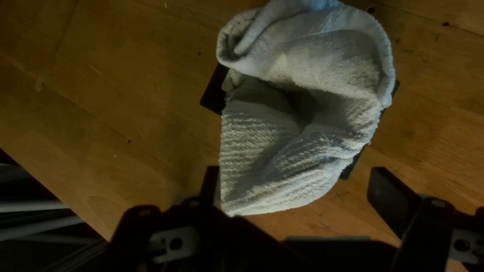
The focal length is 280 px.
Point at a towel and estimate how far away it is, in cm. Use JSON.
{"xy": [261, 147], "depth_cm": 20.6}
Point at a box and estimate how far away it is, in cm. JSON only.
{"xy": [213, 91], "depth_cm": 25.0}
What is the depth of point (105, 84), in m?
0.448
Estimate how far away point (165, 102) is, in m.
0.410
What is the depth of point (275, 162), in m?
0.188
